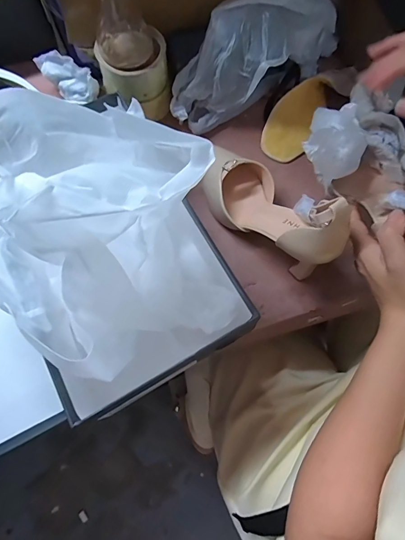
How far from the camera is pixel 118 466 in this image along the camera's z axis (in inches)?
37.42

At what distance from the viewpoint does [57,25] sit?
16.41 inches

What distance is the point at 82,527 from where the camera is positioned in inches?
36.20

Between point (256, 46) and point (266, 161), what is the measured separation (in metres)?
0.134

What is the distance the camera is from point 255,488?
16.11 inches

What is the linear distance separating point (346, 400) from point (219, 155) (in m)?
0.312

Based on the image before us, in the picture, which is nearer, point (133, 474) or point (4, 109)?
point (4, 109)

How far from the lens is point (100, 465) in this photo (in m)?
0.949

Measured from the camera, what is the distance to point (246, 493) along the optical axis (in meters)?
0.415

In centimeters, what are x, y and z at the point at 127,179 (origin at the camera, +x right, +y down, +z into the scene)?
(-5.0, -6.2, 23.4)

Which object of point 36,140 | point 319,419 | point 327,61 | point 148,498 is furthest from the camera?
point 148,498

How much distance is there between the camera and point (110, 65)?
0.407 meters

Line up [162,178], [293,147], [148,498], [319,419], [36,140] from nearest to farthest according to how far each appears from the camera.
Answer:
[162,178], [36,140], [319,419], [293,147], [148,498]

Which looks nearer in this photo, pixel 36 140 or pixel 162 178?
pixel 162 178

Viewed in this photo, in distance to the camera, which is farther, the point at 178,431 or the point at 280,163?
the point at 178,431

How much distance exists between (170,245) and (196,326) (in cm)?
8.8

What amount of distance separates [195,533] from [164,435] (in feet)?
0.792

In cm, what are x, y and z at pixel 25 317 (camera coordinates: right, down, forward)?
(-14.9, 3.9, 30.0)

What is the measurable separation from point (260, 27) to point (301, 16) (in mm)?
54

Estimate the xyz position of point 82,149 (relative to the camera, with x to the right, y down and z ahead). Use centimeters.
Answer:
(-10.9, -11.1, 31.6)

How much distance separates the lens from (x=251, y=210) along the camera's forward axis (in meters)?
0.408

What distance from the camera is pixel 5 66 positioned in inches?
19.59

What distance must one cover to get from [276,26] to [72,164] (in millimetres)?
283
